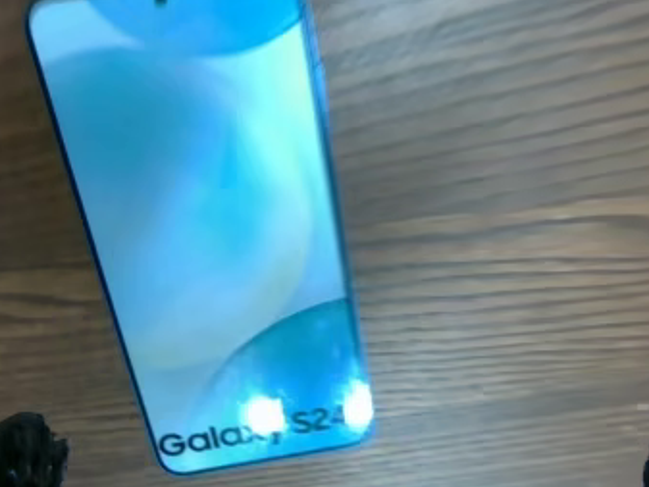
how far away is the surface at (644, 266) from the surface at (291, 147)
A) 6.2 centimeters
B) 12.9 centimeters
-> B
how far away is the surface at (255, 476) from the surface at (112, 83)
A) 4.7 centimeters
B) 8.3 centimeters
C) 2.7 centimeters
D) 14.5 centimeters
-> D
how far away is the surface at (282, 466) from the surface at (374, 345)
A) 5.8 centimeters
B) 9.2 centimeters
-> A
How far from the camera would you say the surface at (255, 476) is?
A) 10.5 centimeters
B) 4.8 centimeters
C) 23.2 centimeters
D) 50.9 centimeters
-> C
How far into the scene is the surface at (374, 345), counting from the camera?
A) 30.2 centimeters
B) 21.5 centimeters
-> B
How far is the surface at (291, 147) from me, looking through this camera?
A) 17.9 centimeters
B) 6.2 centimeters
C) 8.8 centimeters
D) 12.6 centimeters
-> A
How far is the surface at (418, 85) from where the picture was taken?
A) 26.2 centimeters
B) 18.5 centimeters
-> B
